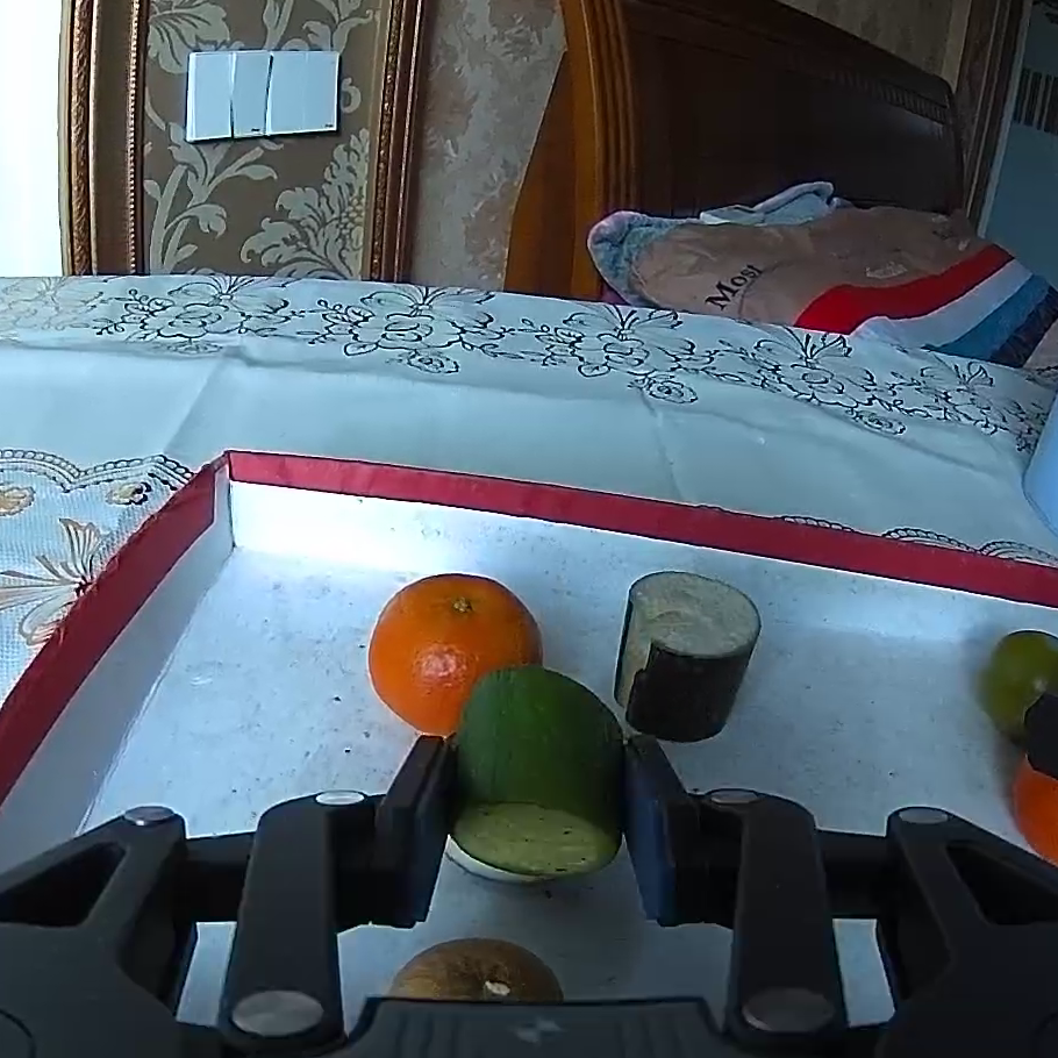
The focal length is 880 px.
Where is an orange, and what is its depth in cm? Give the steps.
Position in the image: (443, 633)
Endpoints: (380, 698), (511, 592)
Size in pixels = √((511 - 380)² + (698 - 592)²) = 169 px
Actual size ≈ 4.2 cm
Distance = focal length · actual size / size in pixels = 880 · 4.2 / 169 = 21.9 cm
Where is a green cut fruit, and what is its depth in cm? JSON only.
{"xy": [534, 737], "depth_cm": 14.1}
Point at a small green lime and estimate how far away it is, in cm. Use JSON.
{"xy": [1031, 664], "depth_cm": 22.8}
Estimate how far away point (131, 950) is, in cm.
6.9
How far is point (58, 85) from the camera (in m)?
0.604
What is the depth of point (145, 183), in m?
0.715
